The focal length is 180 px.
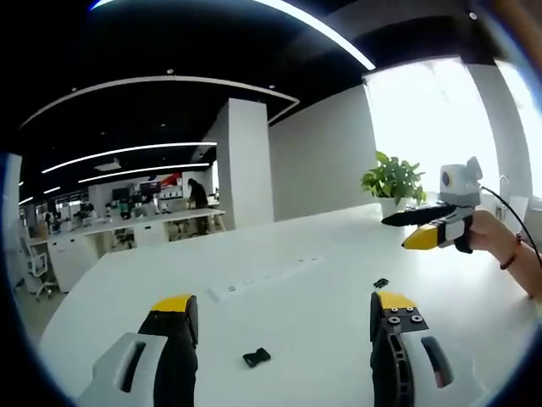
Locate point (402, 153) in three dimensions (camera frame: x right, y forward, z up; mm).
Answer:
(1541, 1726, 713)

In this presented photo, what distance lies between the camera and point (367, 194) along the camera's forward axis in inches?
85.13

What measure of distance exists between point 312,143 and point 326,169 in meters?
0.529

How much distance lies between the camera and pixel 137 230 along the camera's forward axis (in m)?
1.477

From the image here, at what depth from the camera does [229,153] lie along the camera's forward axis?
8.368ft

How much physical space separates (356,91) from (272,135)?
2.104 metres

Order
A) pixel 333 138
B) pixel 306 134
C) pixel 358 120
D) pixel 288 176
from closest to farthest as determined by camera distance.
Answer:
pixel 358 120 < pixel 333 138 < pixel 306 134 < pixel 288 176

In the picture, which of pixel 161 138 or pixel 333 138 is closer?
pixel 333 138

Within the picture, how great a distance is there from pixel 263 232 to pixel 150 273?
495mm

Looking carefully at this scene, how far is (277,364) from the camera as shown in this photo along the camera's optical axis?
0.139 metres

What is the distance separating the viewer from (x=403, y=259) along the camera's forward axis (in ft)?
1.151

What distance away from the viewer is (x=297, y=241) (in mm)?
610

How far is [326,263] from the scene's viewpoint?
40.6 centimetres

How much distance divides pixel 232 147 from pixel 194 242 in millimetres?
2210

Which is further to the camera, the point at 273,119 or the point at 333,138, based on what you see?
the point at 273,119

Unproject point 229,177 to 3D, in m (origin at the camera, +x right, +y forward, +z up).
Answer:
(-0.751, 2.631, 0.507)

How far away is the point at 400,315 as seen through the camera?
6.4 cm

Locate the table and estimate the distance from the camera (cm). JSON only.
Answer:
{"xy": [322, 331], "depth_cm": 18.9}
